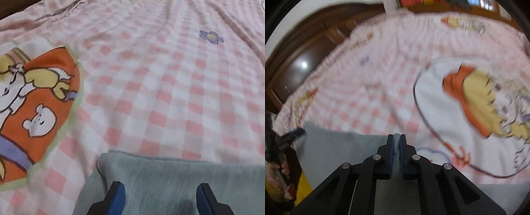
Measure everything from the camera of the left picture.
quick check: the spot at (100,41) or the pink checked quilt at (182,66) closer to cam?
the pink checked quilt at (182,66)

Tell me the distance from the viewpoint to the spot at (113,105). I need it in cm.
around 19.7 centimeters

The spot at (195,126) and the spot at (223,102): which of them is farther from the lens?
the spot at (223,102)

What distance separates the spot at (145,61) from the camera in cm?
around 26.2 centimeters

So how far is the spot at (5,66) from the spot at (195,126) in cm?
around 29.7 centimeters

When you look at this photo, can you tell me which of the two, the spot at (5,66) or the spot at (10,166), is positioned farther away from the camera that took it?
the spot at (5,66)

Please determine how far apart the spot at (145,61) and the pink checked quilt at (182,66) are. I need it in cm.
around 5.3 centimeters

